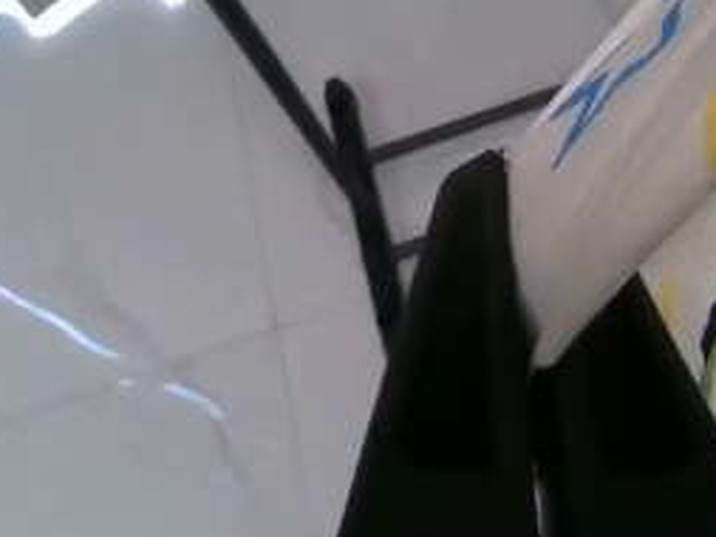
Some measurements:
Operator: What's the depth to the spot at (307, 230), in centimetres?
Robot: 114.2 cm.
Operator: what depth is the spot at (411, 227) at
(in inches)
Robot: 43.6 in.
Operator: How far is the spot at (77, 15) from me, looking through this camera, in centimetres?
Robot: 136.7 cm.
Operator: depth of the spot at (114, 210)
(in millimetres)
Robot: 1226 mm.
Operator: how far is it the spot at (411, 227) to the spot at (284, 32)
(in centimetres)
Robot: 36.2 cm.
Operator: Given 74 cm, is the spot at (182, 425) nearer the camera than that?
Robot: No.
